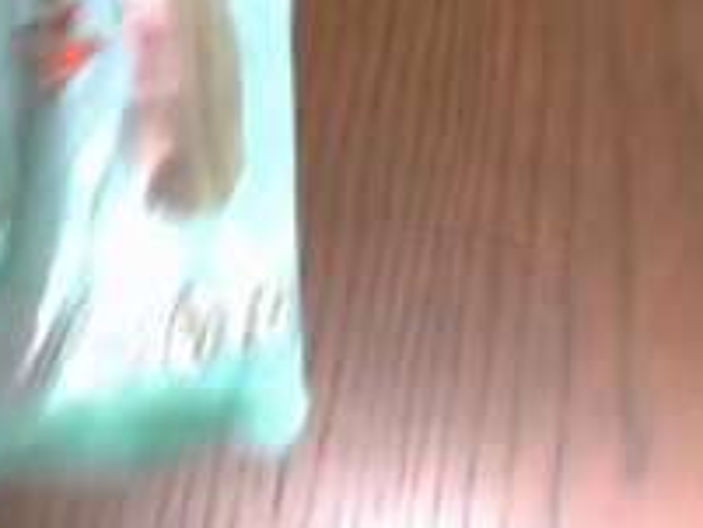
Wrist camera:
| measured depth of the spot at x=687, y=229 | 26.3 cm |
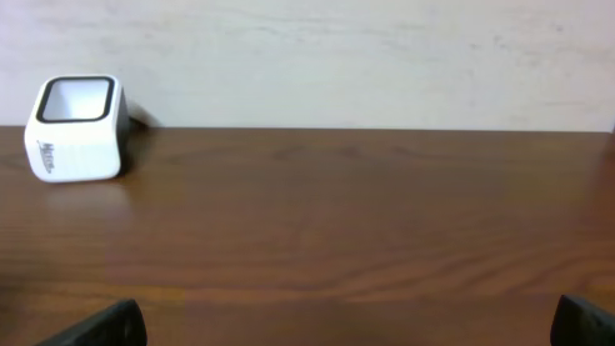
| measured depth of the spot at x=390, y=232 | 39.0 cm |
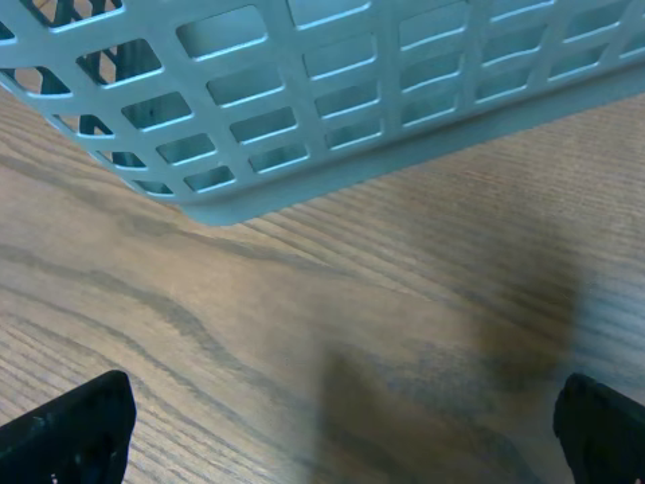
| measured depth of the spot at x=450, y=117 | 20.2 cm |
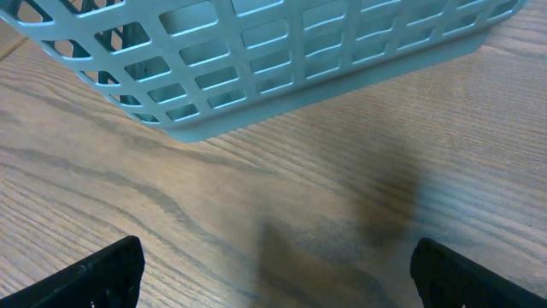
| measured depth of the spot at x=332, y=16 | 16.4 cm |
